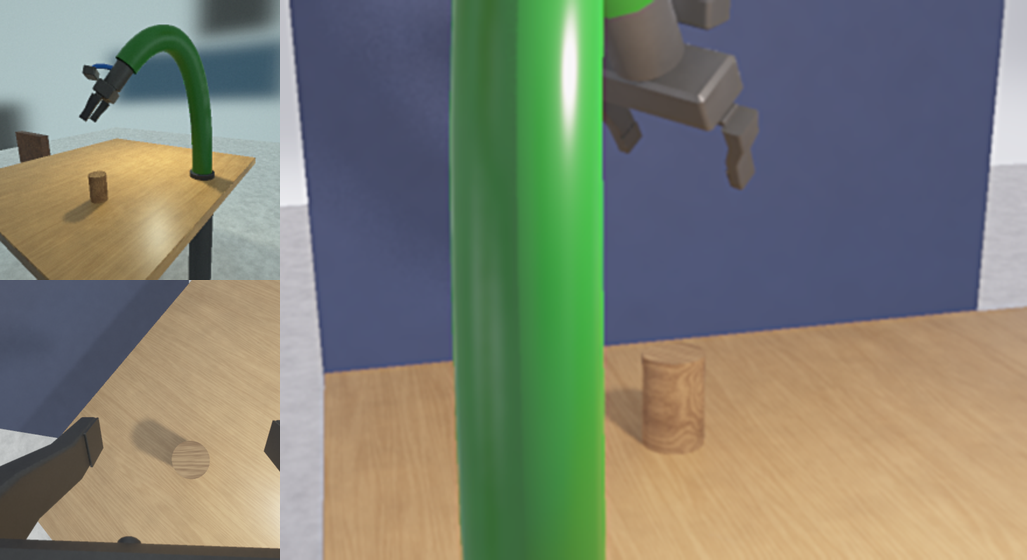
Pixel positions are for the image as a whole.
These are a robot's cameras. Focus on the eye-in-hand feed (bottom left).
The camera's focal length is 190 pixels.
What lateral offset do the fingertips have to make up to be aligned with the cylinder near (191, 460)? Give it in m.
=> Right 0.025m
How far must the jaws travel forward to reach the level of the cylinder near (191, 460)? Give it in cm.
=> 11.7cm
